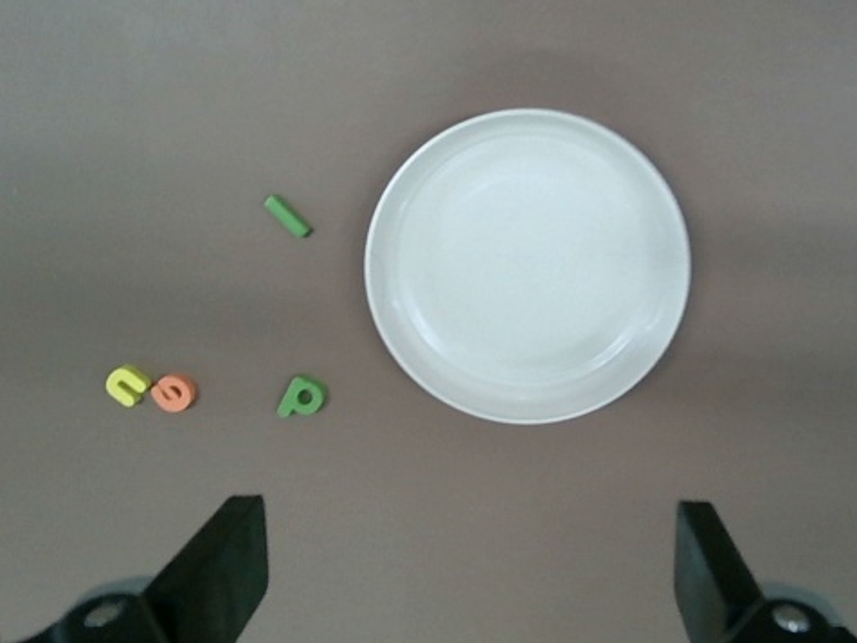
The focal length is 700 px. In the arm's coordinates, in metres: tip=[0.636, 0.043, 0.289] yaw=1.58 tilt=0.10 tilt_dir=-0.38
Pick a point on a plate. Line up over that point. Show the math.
Plate: pixel (528, 249)
Where the gripper would land: (517, 263)
Gap right in the image ≈ 0.007 m
Gap up in the image ≈ 0.009 m
Image right, in the arm's axes = (cos(yaw), sin(yaw)) = (cos(1.58), sin(1.58)) = (-0.009, 1.000)
Image up, in the arm's axes = (-sin(yaw), cos(yaw)) = (-1.000, -0.009)
Move = gap right * image right + gap up * image up = 0.007 * (-0.009, 1.000) + 0.009 * (-1.000, -0.009) = (-0.009, 0.007) m
New position = tip + move = (0.636, 0.043) + (-0.009, 0.007) = (0.627, 0.050) m
Distance to move = sqrt((-0.009)^2 + 0.007^2) = 0.011 m
Already lined up (within 0.02 m)? 0.011 < 0.02, so yes
